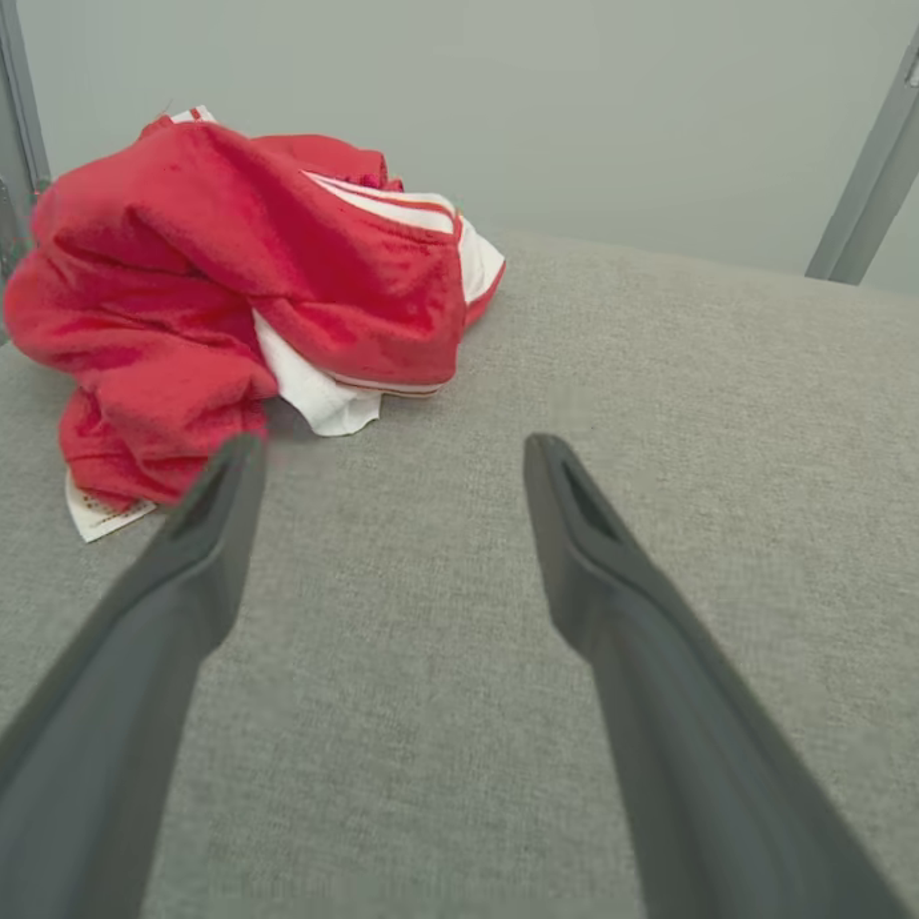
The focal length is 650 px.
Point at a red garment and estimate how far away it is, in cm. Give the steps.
Position in the image: (231, 281)
Opposite edges: (173, 116), (295, 408)
Apparent size = sqrt((295 - 173)**2 + (408 - 116)**2) = 316 px
Real size ~ 12.2 cm
Distance = focal length * real size / apparent size = 650 * 12.2 / 316 = 25.1 cm
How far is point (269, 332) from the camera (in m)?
0.258
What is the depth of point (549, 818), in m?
0.170
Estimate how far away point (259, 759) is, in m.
0.178
